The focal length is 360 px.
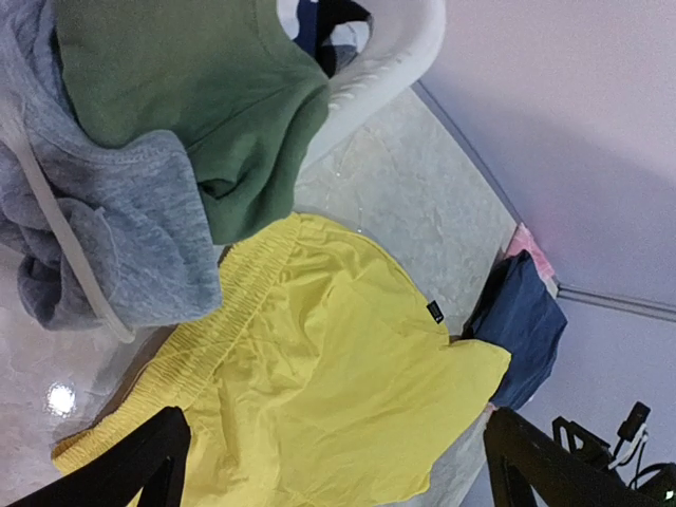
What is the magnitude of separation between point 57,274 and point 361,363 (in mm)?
340

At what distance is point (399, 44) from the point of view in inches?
8.21

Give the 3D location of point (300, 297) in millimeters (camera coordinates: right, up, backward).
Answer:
(-31, -44, -321)

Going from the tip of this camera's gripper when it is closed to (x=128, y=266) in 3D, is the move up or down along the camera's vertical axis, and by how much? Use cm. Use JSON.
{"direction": "up", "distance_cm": 4.7}

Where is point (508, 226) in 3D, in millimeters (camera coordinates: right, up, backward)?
(294, 37, -563)

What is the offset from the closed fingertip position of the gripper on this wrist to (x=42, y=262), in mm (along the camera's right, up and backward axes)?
(-104, 48, -6)

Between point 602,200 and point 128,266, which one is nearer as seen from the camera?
point 128,266

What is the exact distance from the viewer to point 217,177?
13.1 centimetres

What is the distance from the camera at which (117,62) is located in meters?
0.094

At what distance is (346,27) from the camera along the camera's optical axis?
0.751 ft

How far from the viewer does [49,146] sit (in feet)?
0.319

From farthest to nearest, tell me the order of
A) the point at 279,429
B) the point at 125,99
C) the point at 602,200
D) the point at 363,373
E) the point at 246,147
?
the point at 602,200 > the point at 363,373 > the point at 279,429 > the point at 246,147 > the point at 125,99

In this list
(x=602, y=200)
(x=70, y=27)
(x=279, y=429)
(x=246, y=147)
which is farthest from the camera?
(x=602, y=200)

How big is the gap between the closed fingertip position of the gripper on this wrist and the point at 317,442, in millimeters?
328

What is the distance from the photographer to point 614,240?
0.488 meters

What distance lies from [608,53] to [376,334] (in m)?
0.383

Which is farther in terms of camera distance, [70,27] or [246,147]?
[246,147]

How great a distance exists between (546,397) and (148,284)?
889mm

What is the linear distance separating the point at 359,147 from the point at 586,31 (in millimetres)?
261

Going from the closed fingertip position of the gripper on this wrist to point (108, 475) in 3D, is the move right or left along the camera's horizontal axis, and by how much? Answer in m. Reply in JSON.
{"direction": "left", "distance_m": 0.048}

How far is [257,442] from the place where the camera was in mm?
258

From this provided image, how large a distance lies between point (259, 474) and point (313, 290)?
0.175 meters

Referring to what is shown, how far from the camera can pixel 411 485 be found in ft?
1.618

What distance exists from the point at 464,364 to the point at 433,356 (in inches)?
2.34

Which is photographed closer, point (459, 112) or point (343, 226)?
point (343, 226)

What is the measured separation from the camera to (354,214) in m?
0.375

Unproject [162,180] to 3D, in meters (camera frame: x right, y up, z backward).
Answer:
(-0.064, 0.025, -0.120)
